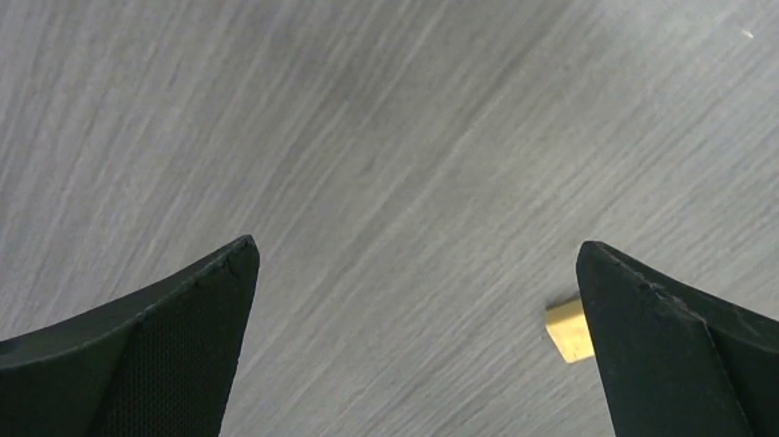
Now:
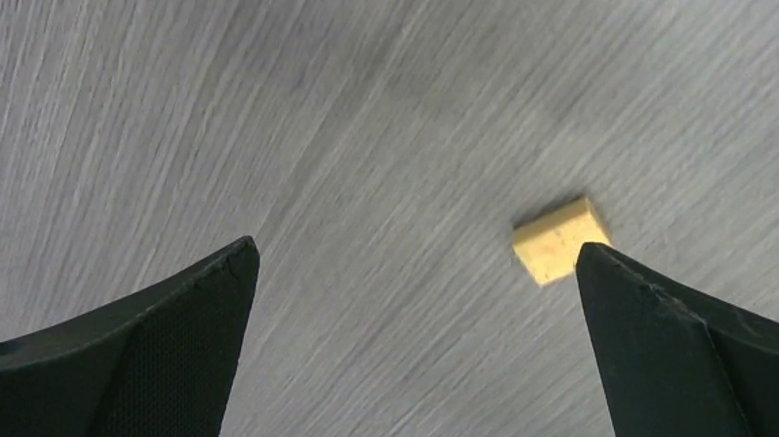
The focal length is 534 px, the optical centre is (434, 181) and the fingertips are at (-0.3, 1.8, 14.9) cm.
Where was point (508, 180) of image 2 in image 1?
[546, 265]
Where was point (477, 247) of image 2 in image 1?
[512, 322]
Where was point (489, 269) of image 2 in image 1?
[521, 343]
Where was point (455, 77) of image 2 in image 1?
[508, 174]
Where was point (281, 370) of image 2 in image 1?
[315, 419]
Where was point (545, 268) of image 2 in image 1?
[574, 348]
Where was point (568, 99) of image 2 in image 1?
[608, 198]
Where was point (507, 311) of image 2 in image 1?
[533, 382]
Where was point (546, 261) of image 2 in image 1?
[575, 342]
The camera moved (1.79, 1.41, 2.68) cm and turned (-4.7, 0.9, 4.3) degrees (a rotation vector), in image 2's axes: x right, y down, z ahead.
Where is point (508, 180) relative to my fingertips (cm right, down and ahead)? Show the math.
Match in image 1: (546, 265)
Lens distortion: small
Without the rotation = (546, 265) rotated by (4.7, -0.9, -4.3) degrees = (541, 212)
Parallax in x = 541 - 508 = 33 px
Pixels from centre = 541 - 434 = 107 px
Depth = (focal length * move right - pixels from centre * move ahead) / parallax = (534 * 1.79 - 107 * 2.68) / 33 = (955.86 - 286.76) / 33 = 669.1 / 33 = 20.3 cm
Right of the camera = (x - centre x) * depth / focal length = (508 - 434) * 20.3 / 534 = 2.8 cm
Down from the camera = (y - centre y) * depth / focal length = (180 - 181) * 20.3 / 534 = 0.0 cm
From the fingertips = (right, down, depth) - fingertips = (2.8, 0.0, 20.3) - (-0.3, 1.8, 14.9) = (3.1, -1.8, 5.4) cm
If I closed now, would that point be between the fingertips? no
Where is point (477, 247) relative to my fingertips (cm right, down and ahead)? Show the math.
Match in image 1: (512, 322)
Lens distortion: small
Without the rotation = (512, 322) rotated by (4.7, -0.9, -4.3) degrees = (511, 270)
Parallax in x = 511 - 477 = 34 px
Pixels from centre = 511 - 434 = 77 px
Depth = (focal length * move right - pixels from centre * move ahead) / parallax = (534 * 1.79 - 77 * 2.68) / 34 = (955.86 - 206.36) / 34 = 749.5 / 34 = 22.0 cm
Right of the camera = (x - centre x) * depth / focal length = (477 - 434) * 22.0 / 534 = 1.8 cm
Down from the camera = (y - centre y) * depth / focal length = (247 - 181) * 22.0 / 534 = 2.7 cm
From the fingertips = (right, down, depth) - fingertips = (1.8, 2.7, 22.0) - (-0.3, 1.8, 14.9) = (2.1, 0.9, 7.1) cm
If I closed now, would that point be between the fingertips? no
